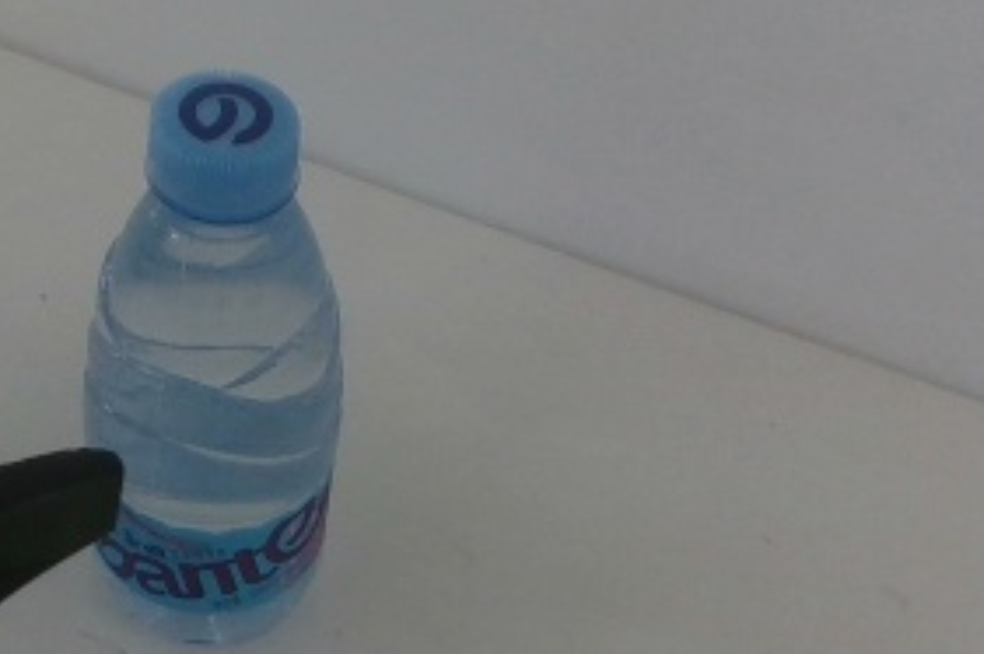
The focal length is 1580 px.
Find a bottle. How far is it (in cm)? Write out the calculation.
Position in the image: (215, 368)
Endpoints: (89, 358), (337, 358)
Size in the image = 337 - 89 = 248 px
True size ≈ 6.0 cm
Distance from the camera = focal length * true size / size in the image = 1580 * 6.0 / 248 = 38.2 cm
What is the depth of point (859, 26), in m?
0.453
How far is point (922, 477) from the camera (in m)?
0.515
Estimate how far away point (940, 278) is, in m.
0.504
